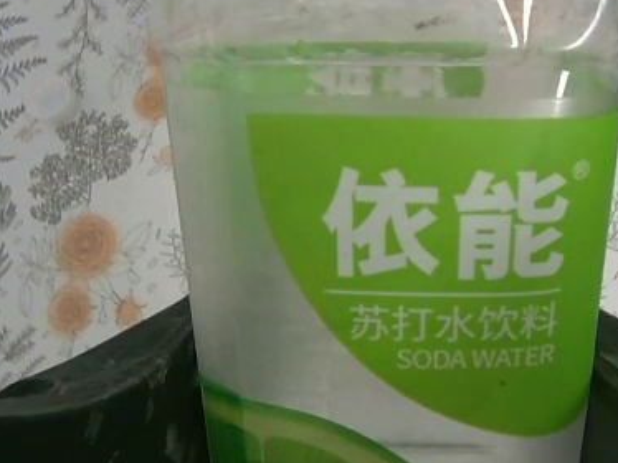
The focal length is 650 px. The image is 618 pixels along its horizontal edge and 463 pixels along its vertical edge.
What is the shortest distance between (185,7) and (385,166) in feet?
0.10

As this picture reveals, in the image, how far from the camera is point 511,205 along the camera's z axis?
0.213ft

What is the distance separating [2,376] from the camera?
16.96 inches

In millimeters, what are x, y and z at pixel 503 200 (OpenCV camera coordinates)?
(20, -3, 65)

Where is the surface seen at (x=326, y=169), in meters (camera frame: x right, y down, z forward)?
(0.002, -0.006, 0.067)

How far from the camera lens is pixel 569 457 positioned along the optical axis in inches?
3.25

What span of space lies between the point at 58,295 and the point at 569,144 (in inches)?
16.42

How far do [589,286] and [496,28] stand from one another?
0.110ft

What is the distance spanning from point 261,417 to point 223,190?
2.7 centimetres

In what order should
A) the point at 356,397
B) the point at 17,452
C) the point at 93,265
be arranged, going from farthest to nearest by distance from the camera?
1. the point at 93,265
2. the point at 356,397
3. the point at 17,452

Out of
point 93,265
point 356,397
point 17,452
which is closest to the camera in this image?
point 17,452

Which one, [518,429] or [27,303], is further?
[27,303]

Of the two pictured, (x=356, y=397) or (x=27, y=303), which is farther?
(x=27, y=303)

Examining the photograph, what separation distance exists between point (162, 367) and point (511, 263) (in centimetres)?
4.4

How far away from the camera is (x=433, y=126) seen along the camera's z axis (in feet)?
0.21

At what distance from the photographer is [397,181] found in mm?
65

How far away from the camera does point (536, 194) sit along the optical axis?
0.213ft

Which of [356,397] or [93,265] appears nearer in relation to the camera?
[356,397]

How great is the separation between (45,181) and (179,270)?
114mm

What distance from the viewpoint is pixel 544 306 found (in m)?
0.07

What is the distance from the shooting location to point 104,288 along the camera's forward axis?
1.412ft

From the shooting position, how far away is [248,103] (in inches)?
2.64

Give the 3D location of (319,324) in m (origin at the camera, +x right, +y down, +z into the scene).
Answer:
(0.001, 0.010, 0.072)
